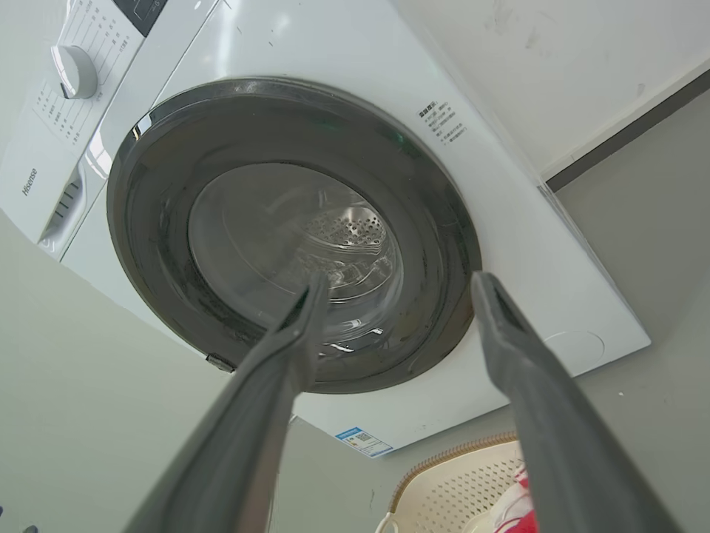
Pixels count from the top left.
<question>depth from camera for pixel (x=151, y=447)
Use centimetres. Tell me briefly.</question>
<answer>Pixel (x=151, y=447) is at a depth of 125.4 cm.</answer>
<question>distance from pixel (x=30, y=345) to pixel (x=373, y=121)? Use centimetres. Tell me briefly.</question>
<answer>The distance separating pixel (x=30, y=345) and pixel (x=373, y=121) is roughly 124.8 cm.</answer>
<question>How far off is pixel (x=699, y=340) from whoever took this picture? Use centimetres. Use a full sentence.</question>
<answer>In this image, the depth of pixel (x=699, y=340) is roughly 49.0 cm.</answer>
<question>Can you tell if pixel (x=30, y=345) is more than 200 cm away from the camera? Write 1 for yes and 0 for no.</question>
<answer>0</answer>
<question>is pixel (x=136, y=26) more distant from the lens than pixel (x=489, y=455)
Write 1 for yes and 0 for no.</question>
<answer>0</answer>
<question>Please report the distance between the lens and pixel (x=641, y=448). Use centimetres. Tell me briefly.</question>
<answer>The distance from the camera to pixel (x=641, y=448) is 46.7 cm.</answer>
<question>I'm wondering how far pixel (x=641, y=448) is from pixel (x=136, y=26). Use centimetres. Use a full sentence.</question>
<answer>The real-world distance between pixel (x=136, y=26) and pixel (x=641, y=448) is approximately 80.5 cm.</answer>
<question>Quick one: depth of pixel (x=373, y=121)? Use centimetres. Tell me briefly.</question>
<answer>Pixel (x=373, y=121) appears at a camera distance of 35.1 cm.</answer>
